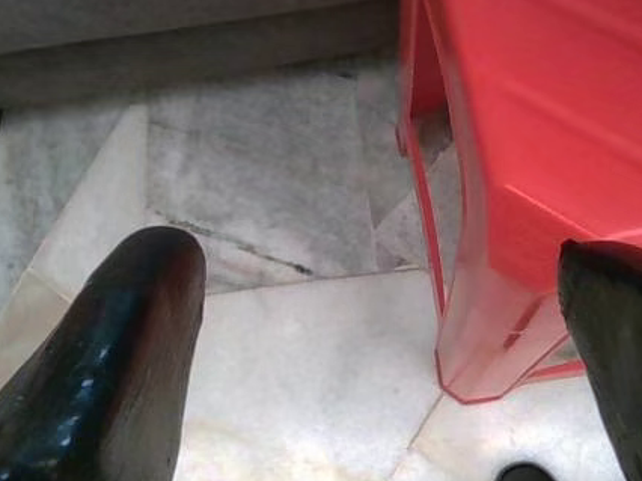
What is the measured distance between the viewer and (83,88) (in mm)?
738

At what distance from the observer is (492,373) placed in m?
0.49

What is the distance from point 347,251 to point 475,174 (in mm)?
465

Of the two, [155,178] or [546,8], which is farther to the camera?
[155,178]

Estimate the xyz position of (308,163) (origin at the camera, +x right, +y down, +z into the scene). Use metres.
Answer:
(-0.017, -0.097, 0.765)

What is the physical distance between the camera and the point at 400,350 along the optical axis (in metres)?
0.68

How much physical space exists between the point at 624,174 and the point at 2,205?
33.20 inches

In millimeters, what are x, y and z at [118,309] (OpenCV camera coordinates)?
(-24, 8, 72)

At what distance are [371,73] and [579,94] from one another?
1.864ft

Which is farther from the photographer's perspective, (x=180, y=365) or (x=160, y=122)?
(x=160, y=122)

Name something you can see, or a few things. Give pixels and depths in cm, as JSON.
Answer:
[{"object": "marble floor", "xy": [262, 180], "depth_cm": 77.3}]

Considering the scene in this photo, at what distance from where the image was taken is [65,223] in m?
0.82

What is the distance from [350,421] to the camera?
668 mm

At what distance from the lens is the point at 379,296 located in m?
0.70

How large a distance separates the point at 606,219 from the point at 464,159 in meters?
0.07

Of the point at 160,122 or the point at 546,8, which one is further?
the point at 160,122

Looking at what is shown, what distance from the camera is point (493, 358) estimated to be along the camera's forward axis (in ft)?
1.41

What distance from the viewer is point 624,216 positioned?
225mm
